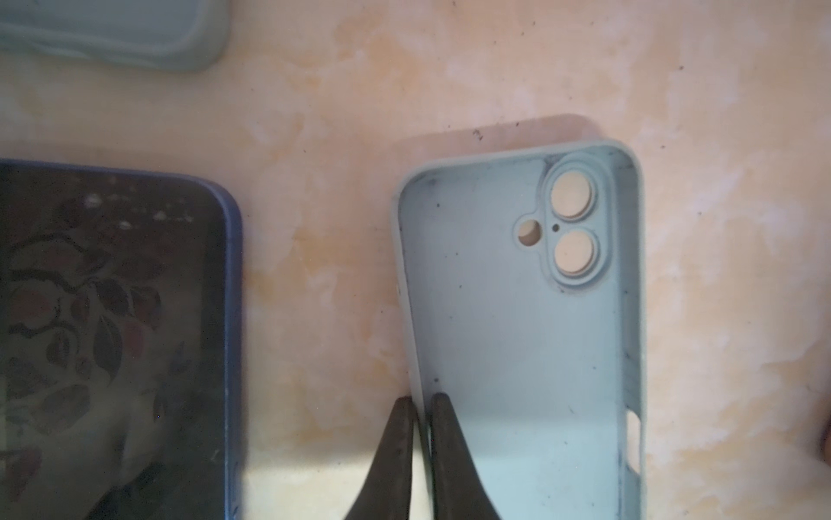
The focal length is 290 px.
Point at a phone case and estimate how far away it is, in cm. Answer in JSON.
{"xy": [517, 342], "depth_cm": 9.8}
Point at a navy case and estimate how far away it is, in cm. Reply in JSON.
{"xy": [234, 315], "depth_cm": 8.4}
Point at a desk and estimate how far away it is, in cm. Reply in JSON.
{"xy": [336, 134], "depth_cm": 8.5}
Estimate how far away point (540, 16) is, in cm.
8.8
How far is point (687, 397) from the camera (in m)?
0.111
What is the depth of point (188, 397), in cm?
8.3
